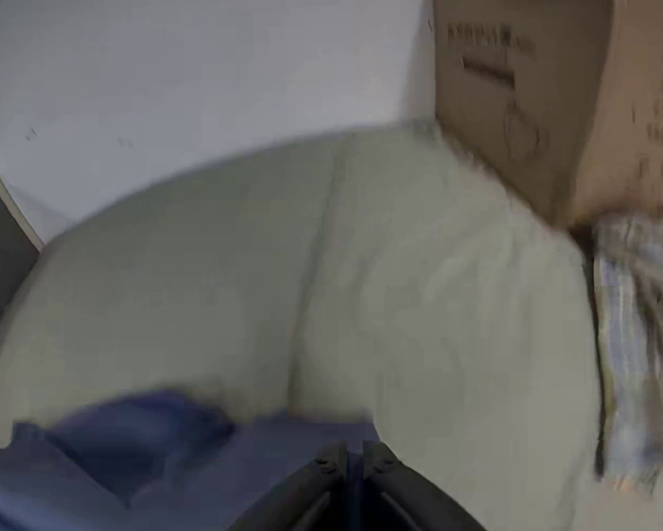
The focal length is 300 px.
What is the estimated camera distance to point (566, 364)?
0.248 metres

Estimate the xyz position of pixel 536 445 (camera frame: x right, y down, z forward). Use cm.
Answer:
(18.5, 15.5, 19.8)

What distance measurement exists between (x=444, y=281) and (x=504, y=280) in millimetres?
80

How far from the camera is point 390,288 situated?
364 mm

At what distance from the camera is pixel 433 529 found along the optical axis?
0.048 metres

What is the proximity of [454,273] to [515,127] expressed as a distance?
1.133 ft

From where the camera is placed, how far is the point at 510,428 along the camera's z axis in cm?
21.7

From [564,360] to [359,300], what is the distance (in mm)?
248

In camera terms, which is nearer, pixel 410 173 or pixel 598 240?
pixel 598 240

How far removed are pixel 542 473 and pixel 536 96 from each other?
0.533m

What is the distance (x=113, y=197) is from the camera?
2.851 feet

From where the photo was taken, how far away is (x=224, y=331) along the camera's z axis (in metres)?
0.360

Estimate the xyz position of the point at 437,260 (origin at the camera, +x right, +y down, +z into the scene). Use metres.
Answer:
(0.139, -0.009, 0.387)

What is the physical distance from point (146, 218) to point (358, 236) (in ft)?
1.813

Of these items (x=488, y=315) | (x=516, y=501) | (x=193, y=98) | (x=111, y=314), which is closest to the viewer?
(x=516, y=501)

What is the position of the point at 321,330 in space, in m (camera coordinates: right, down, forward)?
(-0.011, 0.072, 0.336)

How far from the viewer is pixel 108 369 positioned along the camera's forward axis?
0.349m

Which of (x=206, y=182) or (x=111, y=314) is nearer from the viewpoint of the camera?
(x=111, y=314)

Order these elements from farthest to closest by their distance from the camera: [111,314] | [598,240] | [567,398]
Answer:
1. [111,314]
2. [598,240]
3. [567,398]

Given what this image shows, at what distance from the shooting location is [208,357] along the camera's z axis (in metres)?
0.335

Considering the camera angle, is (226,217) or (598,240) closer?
(598,240)

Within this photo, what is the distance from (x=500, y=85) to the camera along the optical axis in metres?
0.476

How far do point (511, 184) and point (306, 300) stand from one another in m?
0.456
